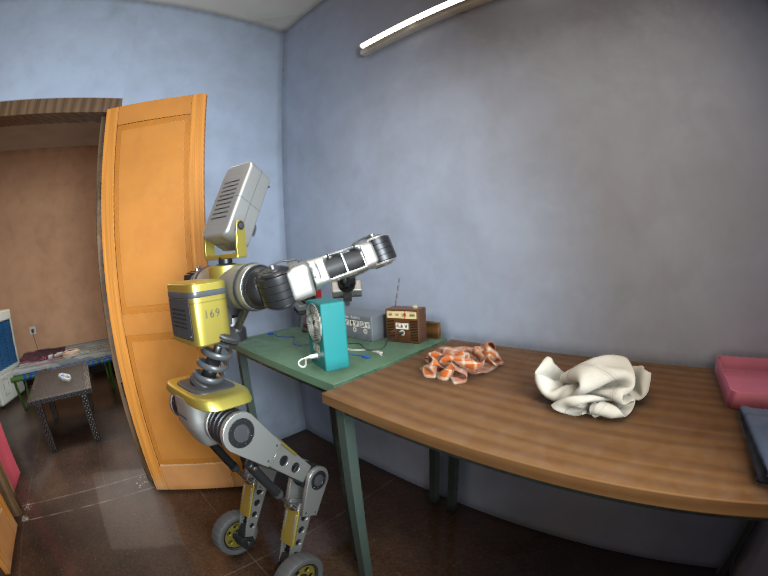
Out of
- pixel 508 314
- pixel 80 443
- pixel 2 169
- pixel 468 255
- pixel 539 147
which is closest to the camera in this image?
pixel 539 147

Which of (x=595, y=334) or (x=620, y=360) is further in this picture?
(x=595, y=334)

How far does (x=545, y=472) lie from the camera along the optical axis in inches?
19.15

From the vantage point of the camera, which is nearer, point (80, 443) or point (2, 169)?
point (80, 443)

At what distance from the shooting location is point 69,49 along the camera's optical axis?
0.97 meters

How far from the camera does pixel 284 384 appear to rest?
2.09 m

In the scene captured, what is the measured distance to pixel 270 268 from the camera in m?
0.81

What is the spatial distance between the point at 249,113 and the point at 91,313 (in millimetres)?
3214

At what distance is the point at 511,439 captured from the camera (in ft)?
1.95

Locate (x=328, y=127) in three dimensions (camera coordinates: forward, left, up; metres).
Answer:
(1.684, 0.286, 0.827)

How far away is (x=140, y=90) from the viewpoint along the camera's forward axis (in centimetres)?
132.1

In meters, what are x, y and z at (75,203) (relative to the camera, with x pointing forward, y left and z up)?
(2.907, 3.553, 0.973)

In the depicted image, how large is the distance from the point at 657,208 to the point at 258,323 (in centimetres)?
195.5

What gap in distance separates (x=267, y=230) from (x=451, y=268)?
3.855ft

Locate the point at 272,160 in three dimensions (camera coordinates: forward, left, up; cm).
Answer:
(196.1, 66.9, 76.5)

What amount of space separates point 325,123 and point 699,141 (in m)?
1.65

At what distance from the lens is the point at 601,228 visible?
2.995 feet

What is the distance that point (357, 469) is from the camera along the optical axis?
91.2 centimetres

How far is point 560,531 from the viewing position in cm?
105.9

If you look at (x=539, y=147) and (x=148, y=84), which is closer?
(x=539, y=147)

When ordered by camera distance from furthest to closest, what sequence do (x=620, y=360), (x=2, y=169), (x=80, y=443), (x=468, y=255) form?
(x=2, y=169) > (x=80, y=443) > (x=468, y=255) > (x=620, y=360)

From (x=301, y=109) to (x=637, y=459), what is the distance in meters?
2.12

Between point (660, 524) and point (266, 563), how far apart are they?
148.3 centimetres
